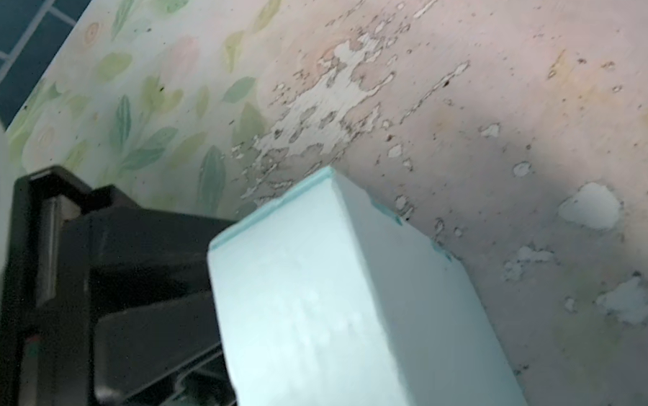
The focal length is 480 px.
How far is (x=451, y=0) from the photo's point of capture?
0.803 ft

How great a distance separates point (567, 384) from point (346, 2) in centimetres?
22.5

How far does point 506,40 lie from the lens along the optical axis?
21.9 cm

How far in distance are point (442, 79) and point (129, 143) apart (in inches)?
9.72

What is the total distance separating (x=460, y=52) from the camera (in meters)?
0.232

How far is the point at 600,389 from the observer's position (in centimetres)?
15.7

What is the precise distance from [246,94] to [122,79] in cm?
14.9

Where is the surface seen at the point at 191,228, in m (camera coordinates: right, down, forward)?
(-0.038, 0.007, 0.153)

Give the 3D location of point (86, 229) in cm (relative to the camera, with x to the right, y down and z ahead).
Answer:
(-6.7, 0.7, 15.1)

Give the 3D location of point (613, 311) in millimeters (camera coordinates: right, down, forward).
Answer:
(103, 36, 161)

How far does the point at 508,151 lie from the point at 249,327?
0.452 ft

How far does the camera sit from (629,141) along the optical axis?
0.570 feet

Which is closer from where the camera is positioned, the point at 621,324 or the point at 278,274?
the point at 278,274

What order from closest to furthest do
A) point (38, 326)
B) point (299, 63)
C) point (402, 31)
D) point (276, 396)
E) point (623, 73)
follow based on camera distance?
1. point (276, 396)
2. point (38, 326)
3. point (623, 73)
4. point (402, 31)
5. point (299, 63)

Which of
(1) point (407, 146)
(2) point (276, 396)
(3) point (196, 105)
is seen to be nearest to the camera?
(2) point (276, 396)

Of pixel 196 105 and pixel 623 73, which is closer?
pixel 623 73

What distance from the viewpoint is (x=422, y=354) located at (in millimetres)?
107

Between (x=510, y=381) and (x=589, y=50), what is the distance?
13.2cm

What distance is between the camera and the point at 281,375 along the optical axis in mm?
109

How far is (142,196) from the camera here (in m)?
0.351

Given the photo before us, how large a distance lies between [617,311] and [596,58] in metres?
0.099

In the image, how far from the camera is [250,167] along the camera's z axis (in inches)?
11.64

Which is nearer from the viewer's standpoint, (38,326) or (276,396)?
(276,396)
